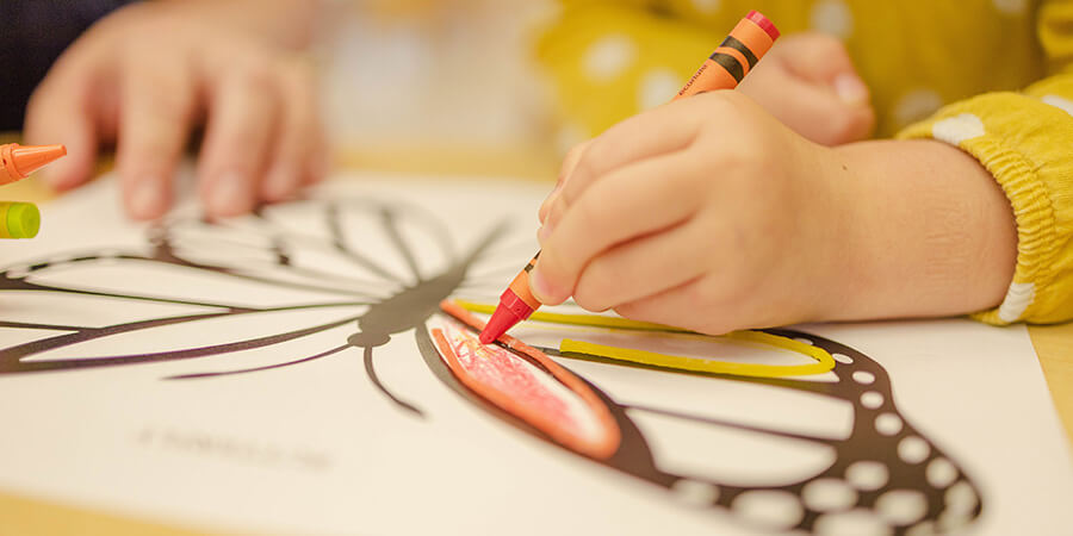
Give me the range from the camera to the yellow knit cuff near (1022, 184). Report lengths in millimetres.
187 mm
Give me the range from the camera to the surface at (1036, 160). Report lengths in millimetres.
188 mm
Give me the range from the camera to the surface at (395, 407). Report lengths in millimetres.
166 mm
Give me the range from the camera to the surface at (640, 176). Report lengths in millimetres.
161 mm
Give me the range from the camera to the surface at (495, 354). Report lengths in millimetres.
184 mm
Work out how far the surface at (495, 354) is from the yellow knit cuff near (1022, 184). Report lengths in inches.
4.4 in
